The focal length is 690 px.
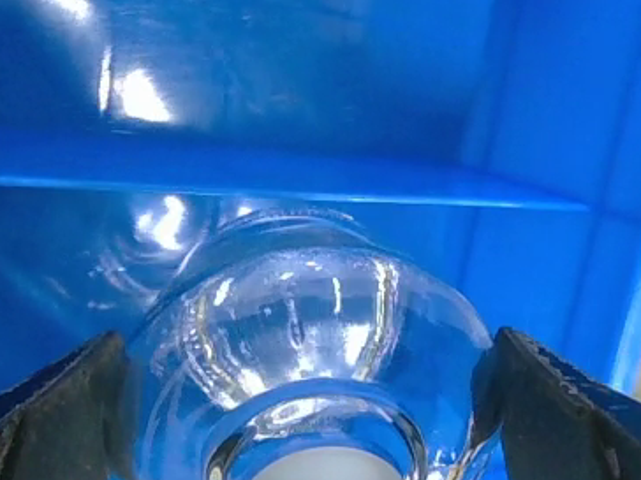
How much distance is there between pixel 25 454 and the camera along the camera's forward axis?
9.3cm

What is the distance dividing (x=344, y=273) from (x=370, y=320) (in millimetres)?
10

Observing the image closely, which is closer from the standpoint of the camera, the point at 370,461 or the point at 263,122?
the point at 370,461

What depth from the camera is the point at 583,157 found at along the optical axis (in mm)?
199

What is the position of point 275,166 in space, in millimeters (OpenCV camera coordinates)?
(-12, -20, 187)

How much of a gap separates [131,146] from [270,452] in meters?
0.10

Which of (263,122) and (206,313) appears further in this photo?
(263,122)

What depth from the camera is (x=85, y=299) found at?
7.58 inches

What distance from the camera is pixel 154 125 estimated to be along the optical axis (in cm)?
18.7

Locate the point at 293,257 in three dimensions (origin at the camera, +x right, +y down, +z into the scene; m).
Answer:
(-0.005, 0.003, 0.128)

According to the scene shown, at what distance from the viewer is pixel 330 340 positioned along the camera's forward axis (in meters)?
0.12

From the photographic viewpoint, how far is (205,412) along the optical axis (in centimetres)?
11.9

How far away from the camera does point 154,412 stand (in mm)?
123

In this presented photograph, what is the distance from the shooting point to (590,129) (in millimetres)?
196

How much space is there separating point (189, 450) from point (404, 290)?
0.05 metres

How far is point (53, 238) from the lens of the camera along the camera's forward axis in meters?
0.18

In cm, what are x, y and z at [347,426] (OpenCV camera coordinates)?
(0.5, 3.1, 11.5)

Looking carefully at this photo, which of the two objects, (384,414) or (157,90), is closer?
(384,414)

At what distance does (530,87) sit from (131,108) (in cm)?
12.1

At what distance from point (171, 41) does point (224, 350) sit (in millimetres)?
99

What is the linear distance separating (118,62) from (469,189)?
0.339ft
